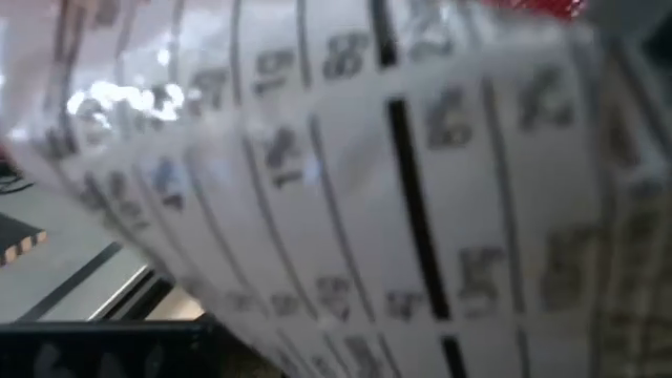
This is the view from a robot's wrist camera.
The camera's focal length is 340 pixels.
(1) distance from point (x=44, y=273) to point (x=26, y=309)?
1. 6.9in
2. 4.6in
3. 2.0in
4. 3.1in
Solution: 1. 6.9in
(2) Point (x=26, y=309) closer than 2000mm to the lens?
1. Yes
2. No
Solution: 1. Yes
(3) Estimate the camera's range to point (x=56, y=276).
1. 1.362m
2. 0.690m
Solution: 1. 1.362m
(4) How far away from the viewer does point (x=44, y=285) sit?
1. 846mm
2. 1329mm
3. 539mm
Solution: 2. 1329mm
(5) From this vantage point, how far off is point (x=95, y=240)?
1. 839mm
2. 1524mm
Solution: 2. 1524mm
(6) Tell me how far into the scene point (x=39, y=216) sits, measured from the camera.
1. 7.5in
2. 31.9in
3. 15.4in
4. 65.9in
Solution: 4. 65.9in
